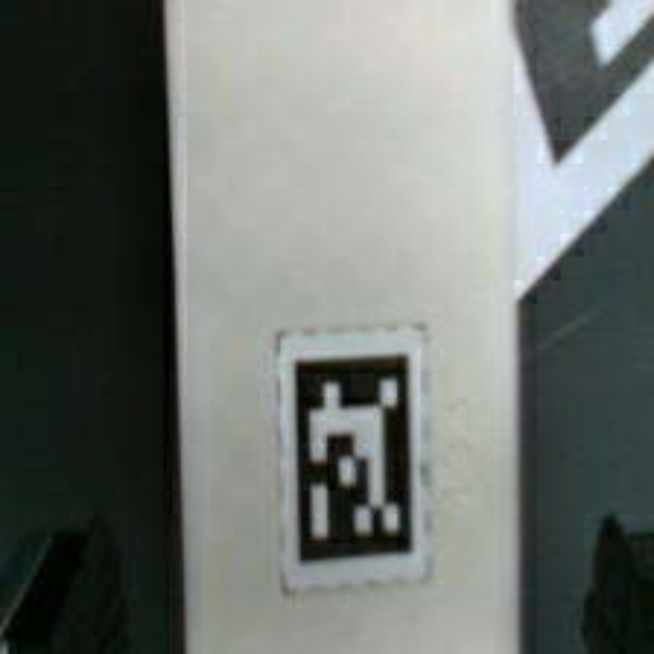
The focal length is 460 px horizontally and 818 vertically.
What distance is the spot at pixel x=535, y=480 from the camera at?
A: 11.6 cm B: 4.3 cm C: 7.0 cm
A
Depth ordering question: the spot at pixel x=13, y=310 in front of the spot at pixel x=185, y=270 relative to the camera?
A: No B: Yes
A
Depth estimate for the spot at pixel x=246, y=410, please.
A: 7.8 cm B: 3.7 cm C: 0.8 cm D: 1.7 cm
A
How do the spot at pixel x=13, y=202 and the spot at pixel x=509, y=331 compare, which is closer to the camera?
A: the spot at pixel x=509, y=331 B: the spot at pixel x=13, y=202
A
